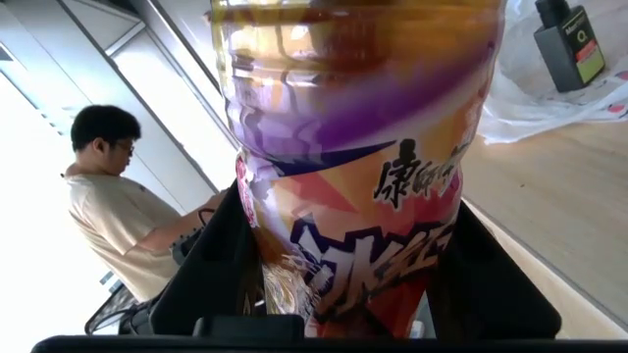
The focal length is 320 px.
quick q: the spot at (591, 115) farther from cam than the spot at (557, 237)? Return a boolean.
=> true
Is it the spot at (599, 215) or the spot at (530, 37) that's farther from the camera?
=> the spot at (530, 37)
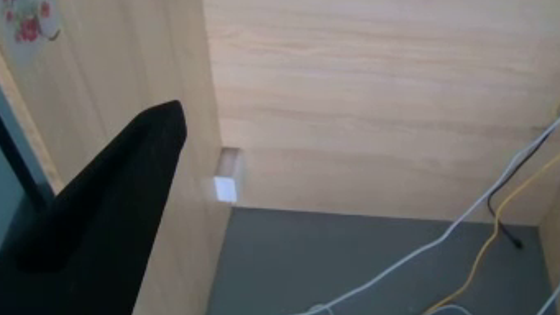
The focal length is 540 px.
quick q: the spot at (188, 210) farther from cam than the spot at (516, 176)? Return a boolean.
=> false
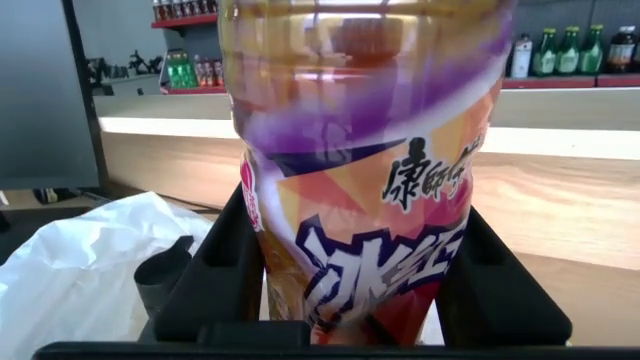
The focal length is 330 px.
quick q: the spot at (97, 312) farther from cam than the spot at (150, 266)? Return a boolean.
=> true
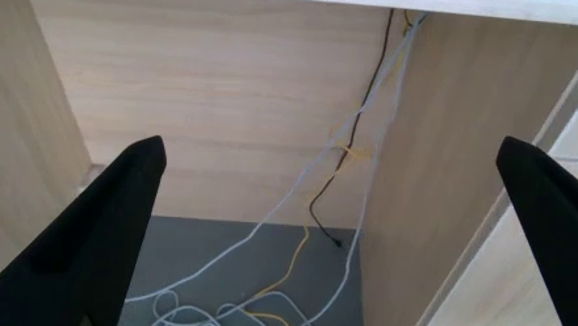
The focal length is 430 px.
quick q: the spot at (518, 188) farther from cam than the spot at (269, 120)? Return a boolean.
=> false
